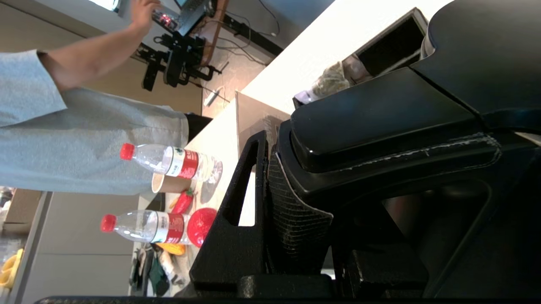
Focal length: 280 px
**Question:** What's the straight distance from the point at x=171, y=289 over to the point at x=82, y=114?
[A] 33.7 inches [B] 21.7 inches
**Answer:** [B] 21.7 inches

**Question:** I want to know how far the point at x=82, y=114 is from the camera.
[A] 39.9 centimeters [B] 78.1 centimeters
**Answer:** [B] 78.1 centimeters

